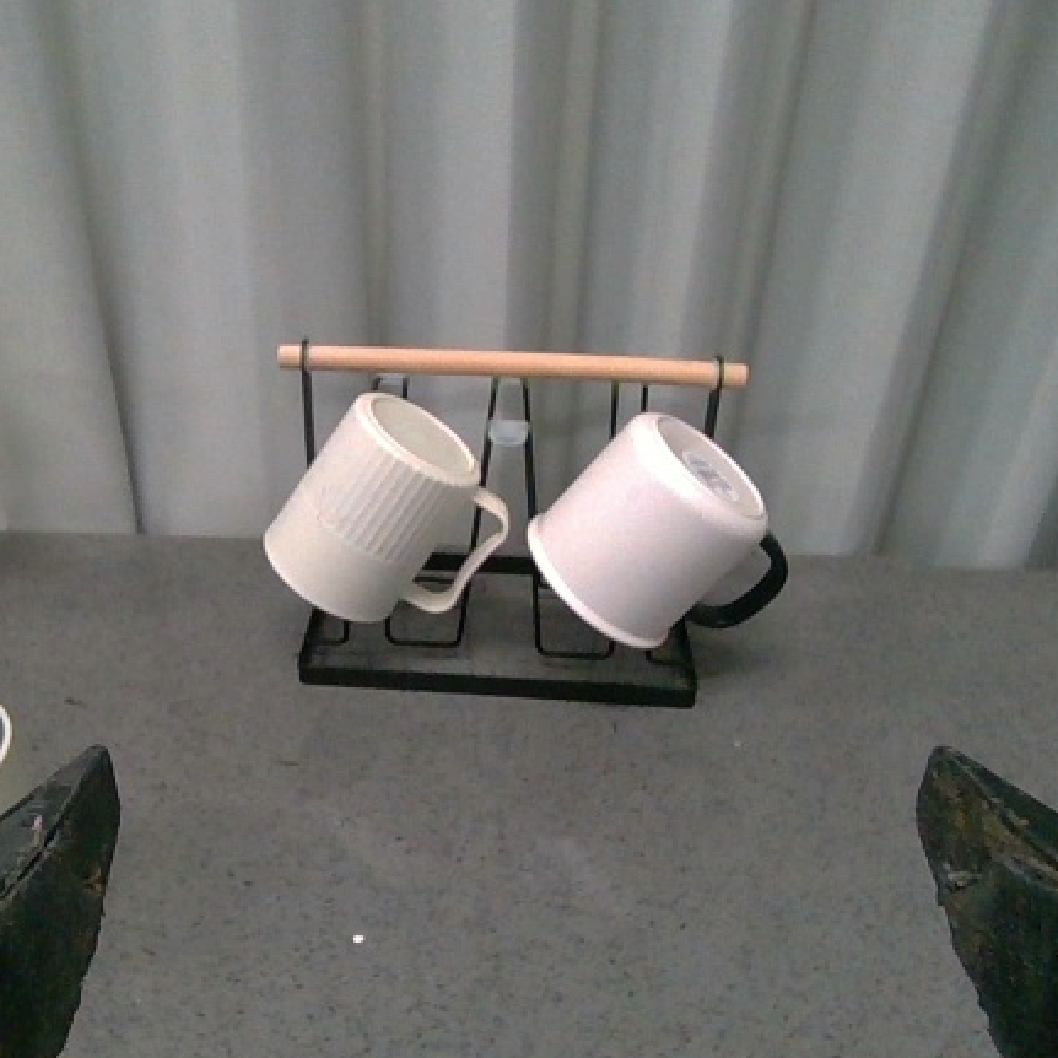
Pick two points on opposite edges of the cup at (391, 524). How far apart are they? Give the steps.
Physical span ≈ 11.5 cm
Edges: (331, 614), (453, 433)
Apparent span = √((453 - 331)² + (614 - 433)²) = 218 px
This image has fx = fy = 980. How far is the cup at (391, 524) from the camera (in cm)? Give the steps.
Depth = focal length × physical span / apparent span = 980 × 11.5 / 218 = 51.7 cm
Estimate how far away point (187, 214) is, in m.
0.596
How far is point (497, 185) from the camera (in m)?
0.574
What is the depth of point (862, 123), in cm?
56.8
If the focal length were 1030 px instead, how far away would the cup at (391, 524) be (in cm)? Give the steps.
Depth = focal length × physical span / apparent span = 1030 × 11.5 / 218 = 54.3 cm
